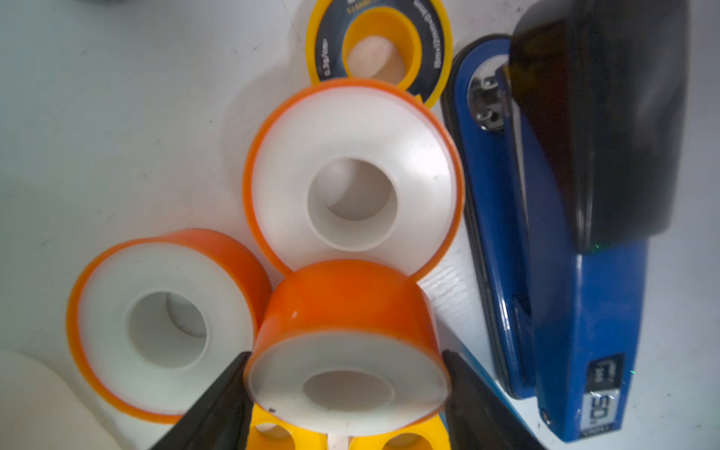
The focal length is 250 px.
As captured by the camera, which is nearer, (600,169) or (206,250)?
(600,169)

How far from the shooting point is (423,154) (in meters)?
0.077

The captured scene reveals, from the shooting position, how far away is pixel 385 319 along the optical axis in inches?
2.82

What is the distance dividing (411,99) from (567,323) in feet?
0.274

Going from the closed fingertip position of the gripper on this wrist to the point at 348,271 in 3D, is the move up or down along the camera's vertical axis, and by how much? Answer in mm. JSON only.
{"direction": "up", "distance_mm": 35}

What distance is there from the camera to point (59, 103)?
10.9cm

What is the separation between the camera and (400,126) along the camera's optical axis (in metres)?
0.074

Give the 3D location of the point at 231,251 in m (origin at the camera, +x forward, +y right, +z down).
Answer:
(0.106, -0.052, 0.012)

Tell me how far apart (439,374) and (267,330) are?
0.054m

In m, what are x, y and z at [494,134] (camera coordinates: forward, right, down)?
(0.105, 0.058, -0.034)

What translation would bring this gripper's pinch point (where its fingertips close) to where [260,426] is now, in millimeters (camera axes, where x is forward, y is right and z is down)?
(33, -49, 47)

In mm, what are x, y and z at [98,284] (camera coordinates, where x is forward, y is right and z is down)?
(95, -97, 22)

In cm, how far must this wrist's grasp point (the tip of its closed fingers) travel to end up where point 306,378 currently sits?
2.3

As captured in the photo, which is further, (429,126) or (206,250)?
(206,250)

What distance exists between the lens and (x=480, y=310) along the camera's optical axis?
0.411ft

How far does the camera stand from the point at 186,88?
0.109 m

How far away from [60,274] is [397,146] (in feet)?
0.540

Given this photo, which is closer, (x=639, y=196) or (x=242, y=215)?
(x=639, y=196)

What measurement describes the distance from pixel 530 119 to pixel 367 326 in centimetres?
7.6

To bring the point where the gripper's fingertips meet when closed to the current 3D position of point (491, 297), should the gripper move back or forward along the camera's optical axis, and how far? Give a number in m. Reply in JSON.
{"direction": "forward", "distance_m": 0.025}

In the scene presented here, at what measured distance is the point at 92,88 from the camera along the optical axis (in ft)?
0.355

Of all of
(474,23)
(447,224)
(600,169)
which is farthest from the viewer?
(474,23)

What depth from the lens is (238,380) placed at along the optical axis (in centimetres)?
8.2

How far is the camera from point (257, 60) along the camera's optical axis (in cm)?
10.8

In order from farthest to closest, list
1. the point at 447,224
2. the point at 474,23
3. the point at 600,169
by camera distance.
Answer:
the point at 474,23 → the point at 447,224 → the point at 600,169

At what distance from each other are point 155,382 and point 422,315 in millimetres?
110

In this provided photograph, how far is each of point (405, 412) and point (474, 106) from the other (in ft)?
0.364
